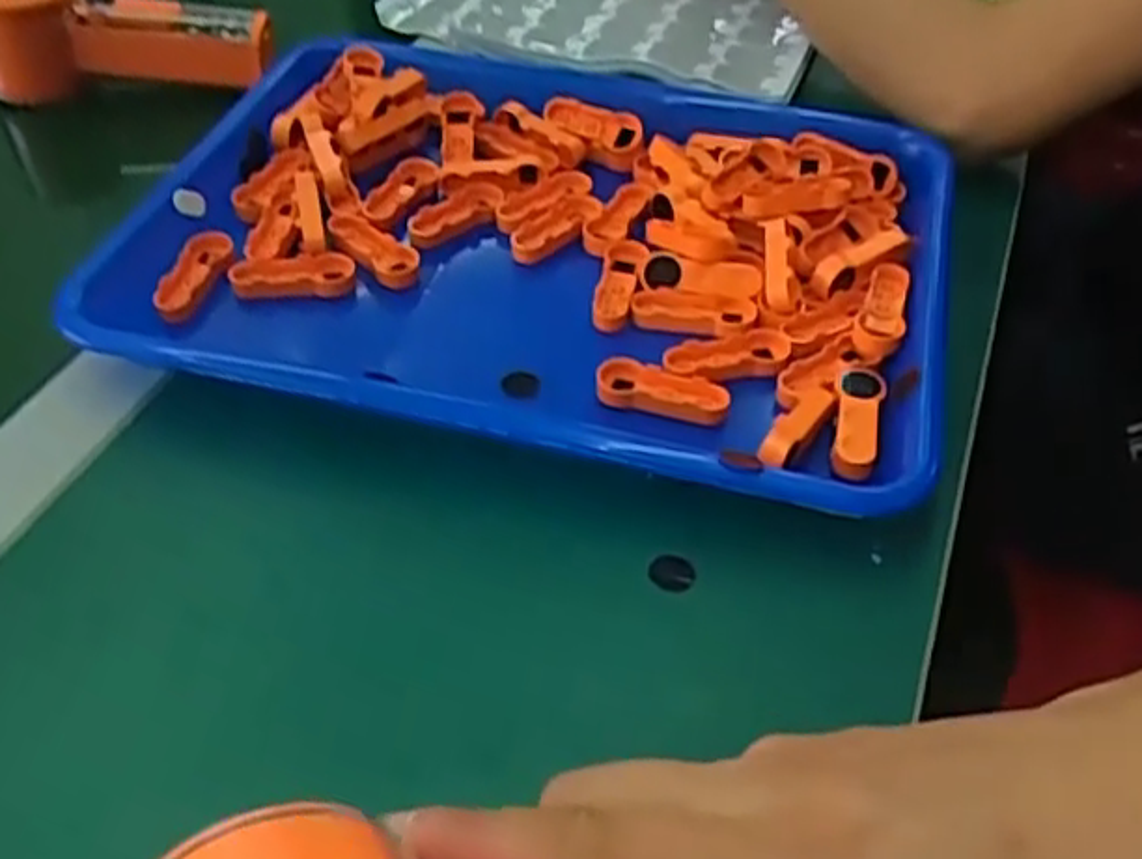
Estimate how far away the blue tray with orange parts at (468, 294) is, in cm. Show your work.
Endpoints: (67, 277), (942, 452)
True size: about 37.8 cm
Size in the image = sqrt((942 - 67)^2 + (452 - 277)^2) = 892 px
Focal length: about 1120 px
Depth = focal length * true size / size in the image = 1120 * 37.8 / 892 = 47.5 cm
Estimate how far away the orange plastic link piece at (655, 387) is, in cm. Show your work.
Endpoints: (596, 378), (730, 405)
True size: about 5.2 cm
Size in the image = sqrt((730 - 596)^2 + (405 - 378)^2) = 137 px
Depth = focal length * true size / size in the image = 1120 * 5.2 / 137 = 42.5 cm
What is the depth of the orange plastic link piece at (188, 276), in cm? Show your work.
Endpoints: (224, 232), (160, 316)
True size: about 4.4 cm
Size in the image = sqrt((224 - 160)^2 + (316 - 232)^2) = 106 px
Depth = focal length * true size / size in the image = 1120 * 4.4 / 106 = 46.5 cm
